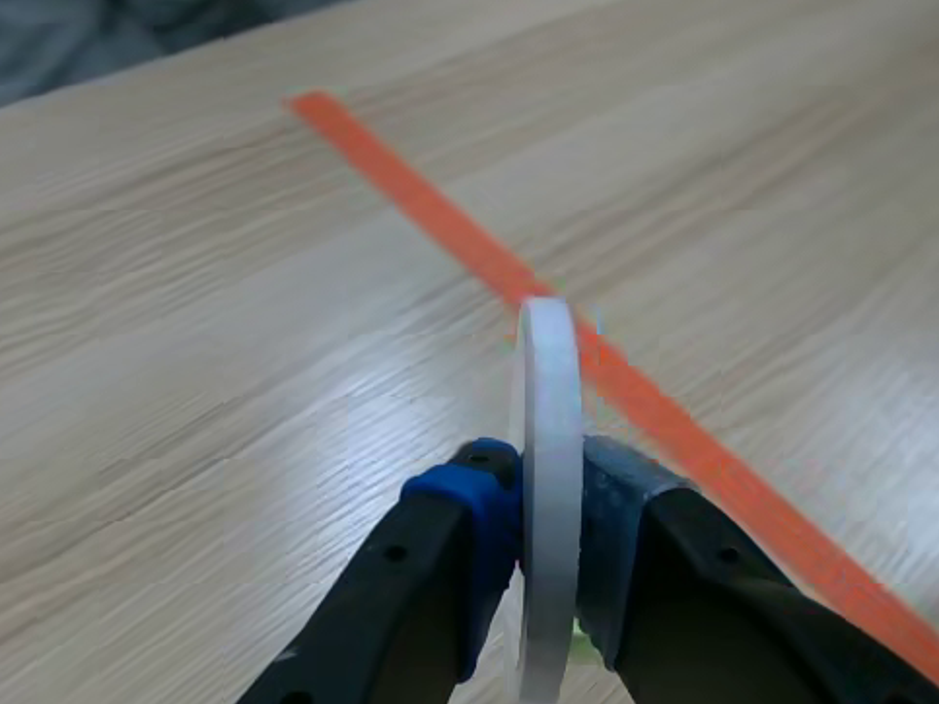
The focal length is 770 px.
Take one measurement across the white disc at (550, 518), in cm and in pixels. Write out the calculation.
True span ≈ 6.3 cm
Edge pixels: (550, 703), (552, 298)
Apparent span = sqrt((552 - 550)^2 + (703 - 298)^2) = 405 px
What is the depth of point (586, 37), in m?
0.42
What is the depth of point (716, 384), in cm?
29.0
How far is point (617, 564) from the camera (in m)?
0.11
